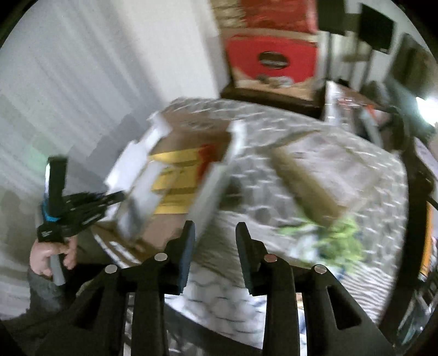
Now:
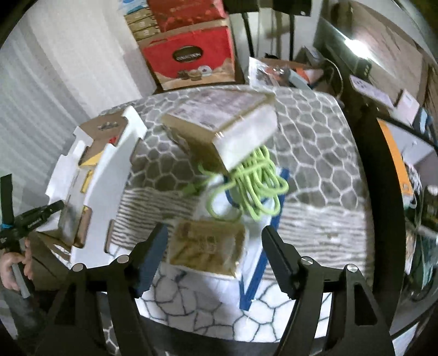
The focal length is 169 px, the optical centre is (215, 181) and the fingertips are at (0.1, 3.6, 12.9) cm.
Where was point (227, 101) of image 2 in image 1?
[344, 163]
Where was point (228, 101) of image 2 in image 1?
[346, 166]
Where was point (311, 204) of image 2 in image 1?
[365, 263]
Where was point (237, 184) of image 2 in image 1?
[332, 243]
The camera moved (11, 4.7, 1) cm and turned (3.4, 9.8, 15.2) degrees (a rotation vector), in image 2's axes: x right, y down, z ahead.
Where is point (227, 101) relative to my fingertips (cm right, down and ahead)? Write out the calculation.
Match in image 1: (344, 163)
Lens distortion: too large to triangulate
Depth ≈ 18.2 cm
Right of the camera ≈ 1.4 cm
Down from the camera ≈ -9.5 cm
Offset = (right, down, depth) − fingertips = (1.4, -9.5, 18.2) − (0.1, 3.6, 12.9) = (1.3, -13.1, 5.3) cm
Is that point where the fingertips would close? no
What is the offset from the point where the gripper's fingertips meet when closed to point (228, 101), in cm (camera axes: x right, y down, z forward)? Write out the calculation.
Match in image 1: (346, 166)
Lens distortion: too large to triangulate
Depth ≈ 17.9 cm
Right of the camera ≈ 1.6 cm
Down from the camera ≈ -9.2 cm
Offset = (right, down, depth) − fingertips = (1.6, -9.2, 17.9) − (0.1, 3.6, 12.9) = (1.5, -12.8, 5.0) cm
Is that point where the fingertips would close? no
